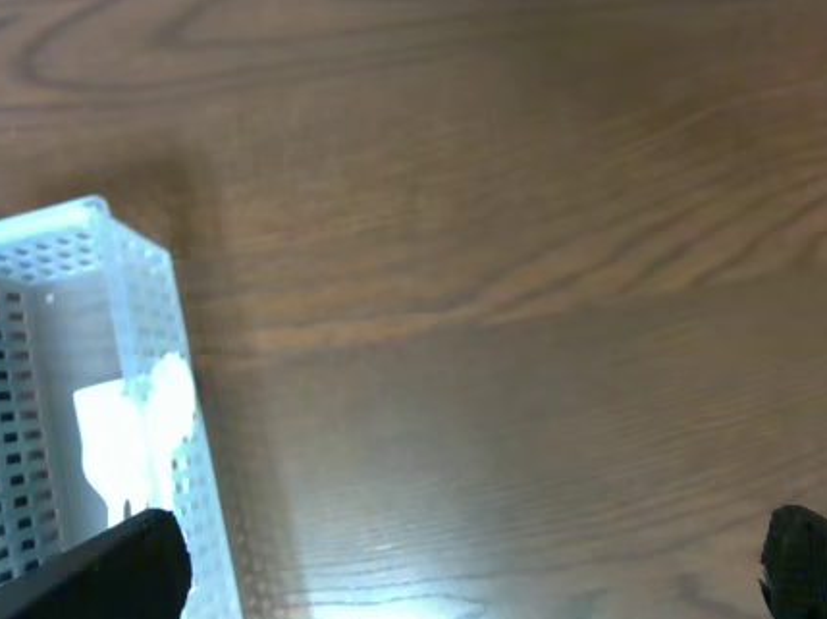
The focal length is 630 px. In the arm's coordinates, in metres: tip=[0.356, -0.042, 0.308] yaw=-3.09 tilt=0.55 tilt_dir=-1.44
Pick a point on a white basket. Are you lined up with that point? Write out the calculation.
White basket: pixel (41, 305)
Spot straight below the gripper: (487, 442)
Gap right in the image ~ -0.309 m
Gap up in the image ~ 0.089 m
Image right, in the arm's axes = (cos(yaw), sin(yaw)) = (cos(-3.09), sin(-3.09)) = (-0.999, -0.052)
Image up, in the arm's axes = (-sin(yaw), cos(yaw)) = (0.052, -0.999)
Move = gap right * image right + gap up * image up = -0.309 * (-0.999, -0.052) + 0.089 * (0.052, -0.999) = (0.313, -0.073) m
New position = tip + move = (0.356, -0.042) + (0.313, -0.073) = (0.669, -0.115) m
Length of the move = sqrt(0.313**2 + (-0.073)**2) = 0.321 m
Lined up (within 0.02 m)? 0.321 >= 0.02, so no
